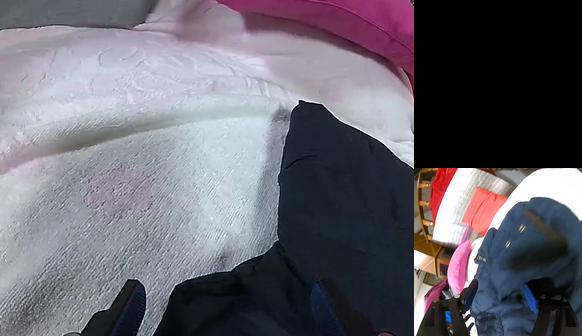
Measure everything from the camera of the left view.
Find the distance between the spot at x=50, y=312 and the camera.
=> 10.8 centimeters, roughly.
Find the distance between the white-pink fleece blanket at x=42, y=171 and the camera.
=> 15.3 centimeters, roughly.
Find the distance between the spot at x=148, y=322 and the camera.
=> 12.0 centimeters, roughly.
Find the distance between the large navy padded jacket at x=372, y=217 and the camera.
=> 15.1 centimeters, roughly.
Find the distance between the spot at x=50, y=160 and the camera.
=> 15.9 centimeters, roughly.
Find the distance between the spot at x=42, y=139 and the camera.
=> 16.1 centimeters, roughly.
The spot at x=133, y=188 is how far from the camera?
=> Maybe 16.4 centimeters.
